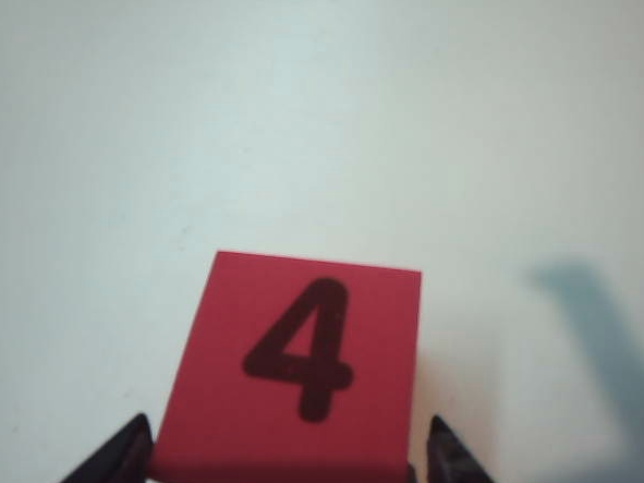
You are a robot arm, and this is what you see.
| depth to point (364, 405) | 9.3 centimetres |
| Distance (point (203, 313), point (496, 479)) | 9.2 centimetres |
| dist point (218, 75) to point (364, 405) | 18.0 centimetres |
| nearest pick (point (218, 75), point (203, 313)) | Point (203, 313) |
